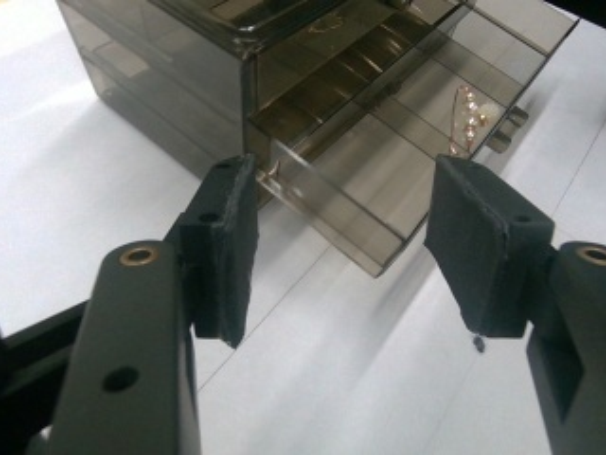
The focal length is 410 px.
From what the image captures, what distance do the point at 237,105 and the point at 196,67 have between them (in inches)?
0.92

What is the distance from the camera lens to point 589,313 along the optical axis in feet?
0.204

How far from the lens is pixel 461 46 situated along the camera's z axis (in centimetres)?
32.8

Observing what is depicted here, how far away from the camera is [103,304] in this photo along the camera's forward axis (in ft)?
0.216

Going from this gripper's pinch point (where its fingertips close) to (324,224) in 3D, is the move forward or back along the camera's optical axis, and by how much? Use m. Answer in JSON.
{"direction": "forward", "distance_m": 0.077}

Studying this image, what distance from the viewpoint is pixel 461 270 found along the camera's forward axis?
0.097 m

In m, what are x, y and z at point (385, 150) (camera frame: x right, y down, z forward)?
(0.053, -0.049, 0.262)

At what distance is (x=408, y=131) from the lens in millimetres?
273

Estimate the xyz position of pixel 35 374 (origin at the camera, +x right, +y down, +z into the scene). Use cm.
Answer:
(-4.2, 2.3, 6.6)

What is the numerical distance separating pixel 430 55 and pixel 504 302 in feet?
0.916

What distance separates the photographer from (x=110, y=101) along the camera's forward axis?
9.86 inches

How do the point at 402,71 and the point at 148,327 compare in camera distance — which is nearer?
the point at 148,327

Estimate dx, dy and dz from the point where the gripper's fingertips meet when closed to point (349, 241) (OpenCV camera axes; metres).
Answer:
(0.012, 0.011, 0.072)

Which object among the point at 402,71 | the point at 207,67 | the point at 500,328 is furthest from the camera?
the point at 402,71

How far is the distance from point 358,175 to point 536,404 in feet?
0.497

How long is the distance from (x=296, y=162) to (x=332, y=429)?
116mm

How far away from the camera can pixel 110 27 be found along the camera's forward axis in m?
0.189

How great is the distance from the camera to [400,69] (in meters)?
0.273

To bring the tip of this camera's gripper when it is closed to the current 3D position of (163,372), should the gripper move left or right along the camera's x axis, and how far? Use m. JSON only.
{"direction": "left", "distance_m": 0.027}

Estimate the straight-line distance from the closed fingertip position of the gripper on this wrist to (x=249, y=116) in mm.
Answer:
77

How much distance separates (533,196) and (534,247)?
0.203 m

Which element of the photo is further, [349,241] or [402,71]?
[402,71]

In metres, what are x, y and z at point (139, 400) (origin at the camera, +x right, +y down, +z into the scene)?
(-0.020, 0.021, 0.050)

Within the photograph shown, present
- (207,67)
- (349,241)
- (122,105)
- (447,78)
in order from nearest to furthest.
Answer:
1. (207,67)
2. (349,241)
3. (122,105)
4. (447,78)

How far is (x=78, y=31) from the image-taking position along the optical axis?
21.5 cm

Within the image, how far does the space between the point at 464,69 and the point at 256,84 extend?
0.731 feet

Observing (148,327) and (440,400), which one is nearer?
(148,327)
